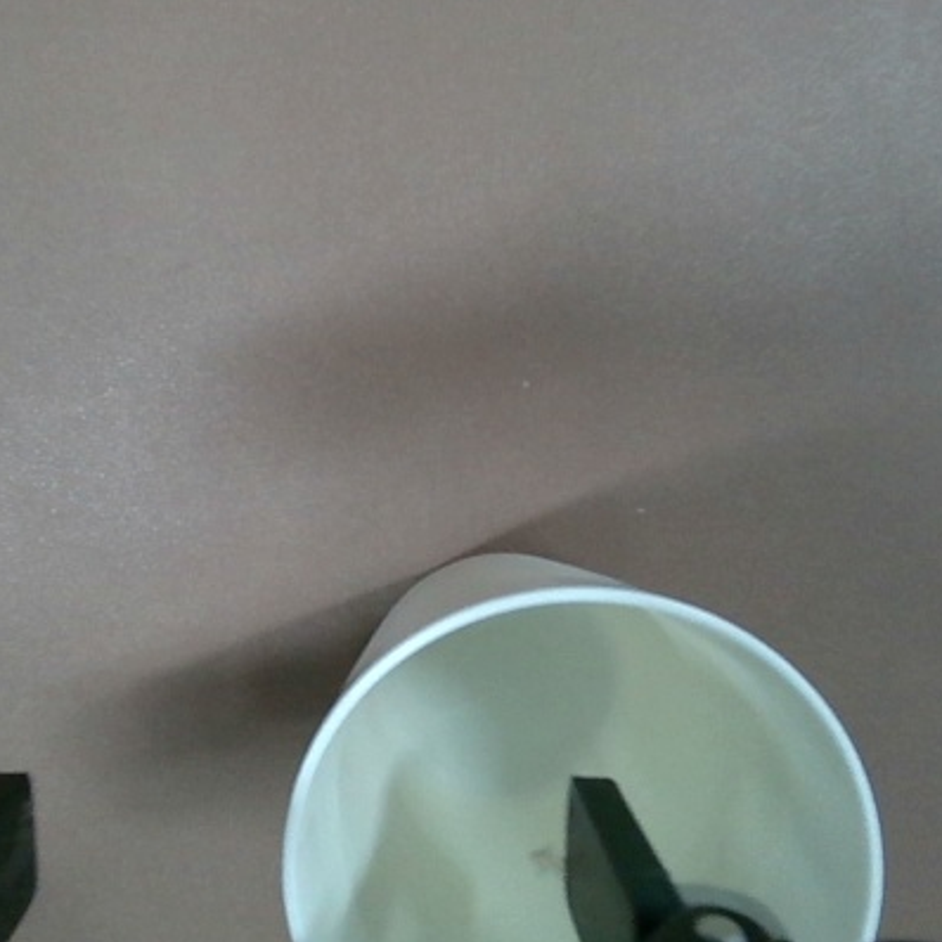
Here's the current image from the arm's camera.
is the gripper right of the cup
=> No
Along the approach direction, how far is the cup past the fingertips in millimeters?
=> 36
